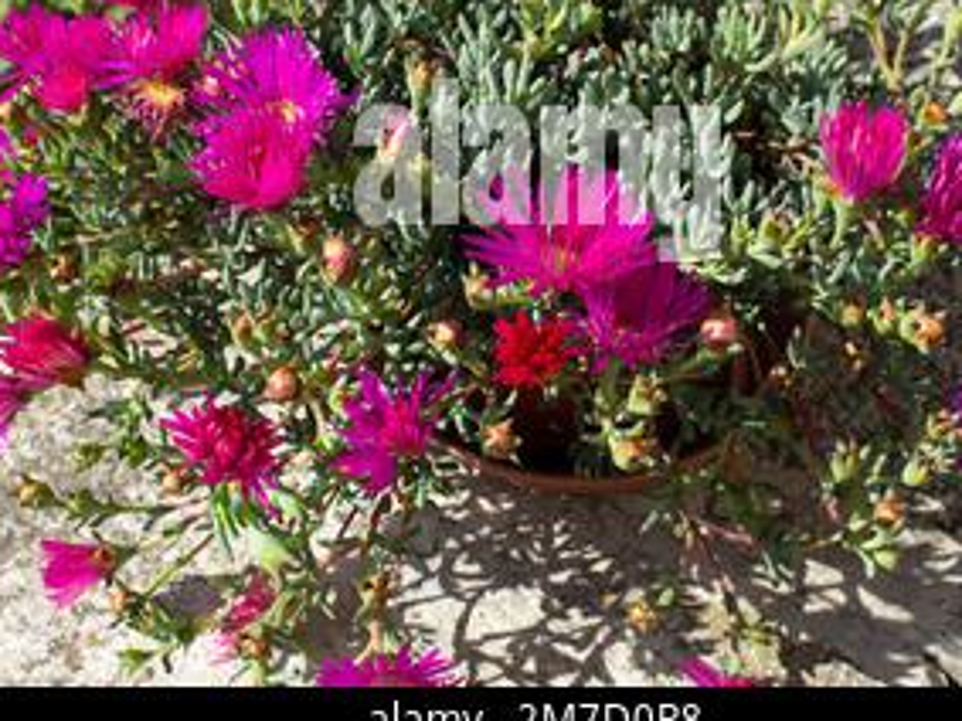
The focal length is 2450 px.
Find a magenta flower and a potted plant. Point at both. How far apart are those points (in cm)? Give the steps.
Magenta flower: at (565, 232), depth ≈ 89.7 cm
Potted plant: at (491, 229), depth ≈ 93.6 cm
Difference across the image ≈ 2.8 cm
Depth difference = 93.6 - 89.7 = 3.9 cm
Distance = sqrt(difference across the image^2 + depth difference^2) = sqrt(2.8^2 + 3.9^2) = 4.8 cm
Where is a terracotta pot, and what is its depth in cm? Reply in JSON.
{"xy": [576, 481], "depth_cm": 102.7}
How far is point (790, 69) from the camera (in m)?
1.059
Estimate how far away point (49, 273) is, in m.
0.992
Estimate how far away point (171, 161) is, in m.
1.006
